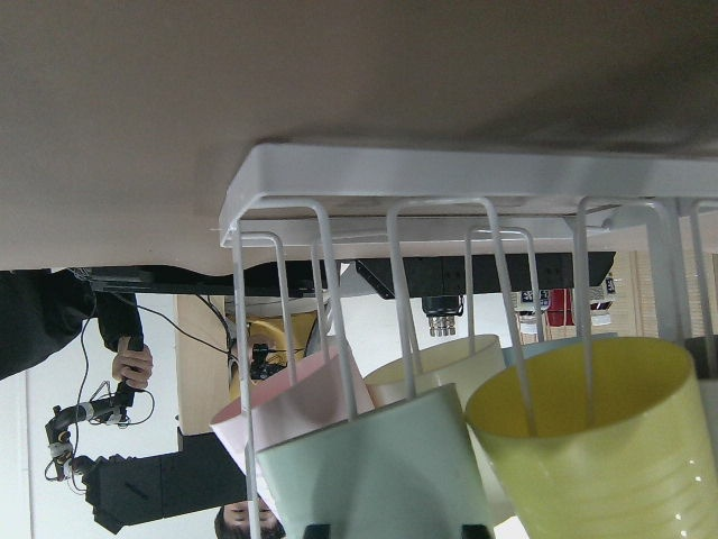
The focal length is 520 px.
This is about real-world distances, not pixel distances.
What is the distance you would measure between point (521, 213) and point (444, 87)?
0.223m

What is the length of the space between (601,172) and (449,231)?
0.436 feet

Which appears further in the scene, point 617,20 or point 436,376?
point 436,376

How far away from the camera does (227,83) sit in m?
0.108

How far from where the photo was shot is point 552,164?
0.581 feet

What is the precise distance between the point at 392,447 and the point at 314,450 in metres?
0.025

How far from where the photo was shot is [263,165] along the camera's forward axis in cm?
14.6

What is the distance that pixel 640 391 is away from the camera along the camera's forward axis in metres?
0.194

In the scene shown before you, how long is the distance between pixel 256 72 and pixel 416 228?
209 millimetres

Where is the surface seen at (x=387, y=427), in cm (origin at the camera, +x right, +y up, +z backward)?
(0.9, -4.9, -16.6)

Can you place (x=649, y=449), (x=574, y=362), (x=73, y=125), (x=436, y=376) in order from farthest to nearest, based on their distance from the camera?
1. (x=436, y=376)
2. (x=574, y=362)
3. (x=649, y=449)
4. (x=73, y=125)

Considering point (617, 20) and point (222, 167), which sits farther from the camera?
point (222, 167)

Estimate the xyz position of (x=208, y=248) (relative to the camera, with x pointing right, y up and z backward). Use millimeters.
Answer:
(-108, 17, -374)

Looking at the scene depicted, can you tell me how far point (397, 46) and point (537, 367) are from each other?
158mm

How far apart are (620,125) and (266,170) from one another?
104 millimetres

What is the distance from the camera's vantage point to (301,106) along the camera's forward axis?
122 mm

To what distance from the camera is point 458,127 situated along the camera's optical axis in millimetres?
146

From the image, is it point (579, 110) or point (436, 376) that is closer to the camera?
point (579, 110)

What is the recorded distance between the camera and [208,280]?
1.753 feet

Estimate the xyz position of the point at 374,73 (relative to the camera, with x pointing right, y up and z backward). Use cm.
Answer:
(0.3, 4.1, -10.8)

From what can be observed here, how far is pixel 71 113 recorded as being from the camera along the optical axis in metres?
0.118

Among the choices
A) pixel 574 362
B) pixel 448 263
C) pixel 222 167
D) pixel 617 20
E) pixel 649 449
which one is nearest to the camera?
pixel 617 20

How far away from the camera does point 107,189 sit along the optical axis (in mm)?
189
